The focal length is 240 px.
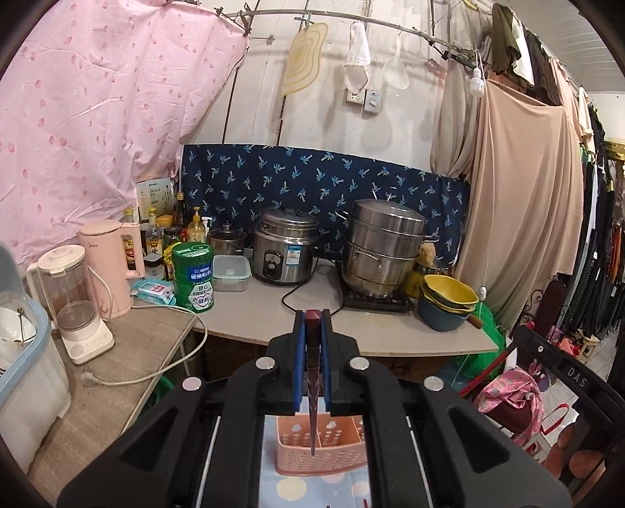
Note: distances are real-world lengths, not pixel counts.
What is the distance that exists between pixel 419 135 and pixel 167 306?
1347 mm

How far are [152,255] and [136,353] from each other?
438 mm

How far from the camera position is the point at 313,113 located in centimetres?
103.3

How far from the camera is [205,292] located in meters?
0.643

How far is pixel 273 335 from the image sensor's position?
0.632m

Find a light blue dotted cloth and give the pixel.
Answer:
(289,489)

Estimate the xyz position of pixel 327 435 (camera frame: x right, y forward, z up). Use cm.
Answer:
(2.7, 33.7, -32.1)

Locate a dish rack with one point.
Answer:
[24, 352]

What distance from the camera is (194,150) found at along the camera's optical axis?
98.1cm

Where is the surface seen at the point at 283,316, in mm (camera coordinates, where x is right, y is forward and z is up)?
(-91, 721, -194)

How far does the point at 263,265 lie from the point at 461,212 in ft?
3.189

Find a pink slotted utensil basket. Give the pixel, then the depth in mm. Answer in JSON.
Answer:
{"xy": [320, 453], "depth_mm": 259}

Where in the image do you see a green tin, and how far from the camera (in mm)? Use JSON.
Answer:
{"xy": [193, 276], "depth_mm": 599}

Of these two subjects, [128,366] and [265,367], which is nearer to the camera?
[265,367]

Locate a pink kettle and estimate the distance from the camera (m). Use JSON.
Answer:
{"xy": [111, 266], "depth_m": 0.450}

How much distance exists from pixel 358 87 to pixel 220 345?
3.667ft

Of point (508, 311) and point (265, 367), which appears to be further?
point (508, 311)

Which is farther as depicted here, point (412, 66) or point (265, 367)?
point (412, 66)

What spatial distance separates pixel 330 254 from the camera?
1200 mm

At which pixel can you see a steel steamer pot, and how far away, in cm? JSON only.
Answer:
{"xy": [381, 250], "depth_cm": 76.5}

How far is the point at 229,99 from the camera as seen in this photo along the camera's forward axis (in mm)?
989

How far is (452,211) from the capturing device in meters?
1.016

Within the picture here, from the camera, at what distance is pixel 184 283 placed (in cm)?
59.9
